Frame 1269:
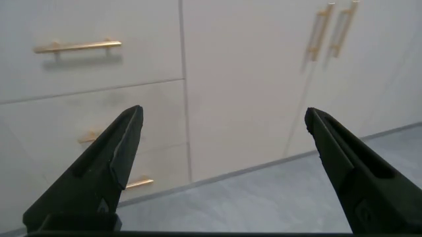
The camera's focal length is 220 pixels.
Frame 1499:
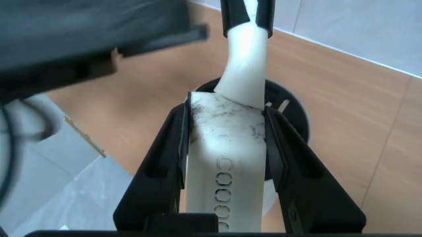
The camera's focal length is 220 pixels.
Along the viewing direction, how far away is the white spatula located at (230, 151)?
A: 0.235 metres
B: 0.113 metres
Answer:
B
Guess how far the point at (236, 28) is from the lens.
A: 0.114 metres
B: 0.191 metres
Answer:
A
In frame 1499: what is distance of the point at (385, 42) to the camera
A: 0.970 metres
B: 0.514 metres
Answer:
B
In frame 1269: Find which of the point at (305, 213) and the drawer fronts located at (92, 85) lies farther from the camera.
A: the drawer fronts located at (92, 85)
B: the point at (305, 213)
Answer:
B
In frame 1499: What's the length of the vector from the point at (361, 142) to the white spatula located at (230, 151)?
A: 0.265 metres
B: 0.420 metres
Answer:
B
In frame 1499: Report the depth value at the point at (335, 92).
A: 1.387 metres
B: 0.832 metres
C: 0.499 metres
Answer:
C
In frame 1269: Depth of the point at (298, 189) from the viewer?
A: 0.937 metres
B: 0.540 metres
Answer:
A
